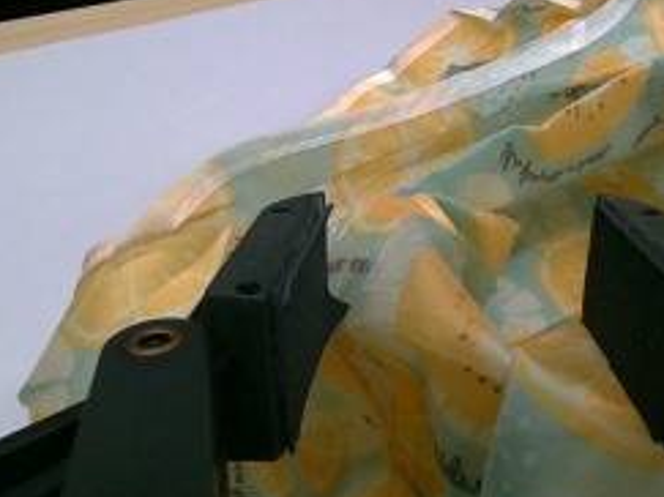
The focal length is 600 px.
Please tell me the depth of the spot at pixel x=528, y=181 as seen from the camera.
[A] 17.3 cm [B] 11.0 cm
[A]
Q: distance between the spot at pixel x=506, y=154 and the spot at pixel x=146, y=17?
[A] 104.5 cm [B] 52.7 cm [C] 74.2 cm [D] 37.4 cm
[D]
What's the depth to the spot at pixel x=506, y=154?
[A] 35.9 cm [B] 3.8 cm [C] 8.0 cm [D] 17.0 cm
[D]
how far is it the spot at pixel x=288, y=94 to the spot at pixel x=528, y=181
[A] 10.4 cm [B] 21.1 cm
[B]
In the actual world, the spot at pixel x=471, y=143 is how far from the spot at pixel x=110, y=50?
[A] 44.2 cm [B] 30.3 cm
[B]
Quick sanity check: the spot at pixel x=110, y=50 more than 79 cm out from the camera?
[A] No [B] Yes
[A]
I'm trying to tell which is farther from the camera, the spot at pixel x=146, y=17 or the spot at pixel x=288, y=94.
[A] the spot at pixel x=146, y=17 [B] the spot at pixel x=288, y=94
[A]
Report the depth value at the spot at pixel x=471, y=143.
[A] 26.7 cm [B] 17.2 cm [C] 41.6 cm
[B]
